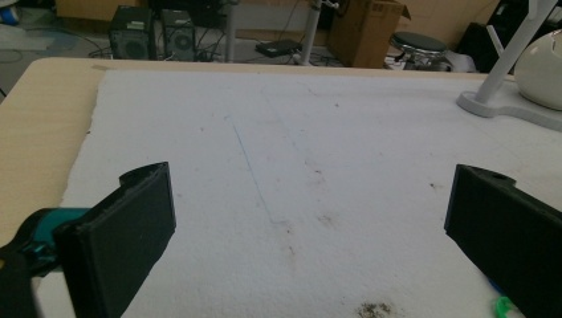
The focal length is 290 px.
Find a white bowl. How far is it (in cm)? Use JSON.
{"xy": [537, 74], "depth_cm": 45.1}
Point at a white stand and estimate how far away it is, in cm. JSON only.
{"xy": [545, 117], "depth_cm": 43.5}
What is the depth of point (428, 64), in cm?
183.0
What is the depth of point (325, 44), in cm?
263.0
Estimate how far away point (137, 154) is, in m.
0.237
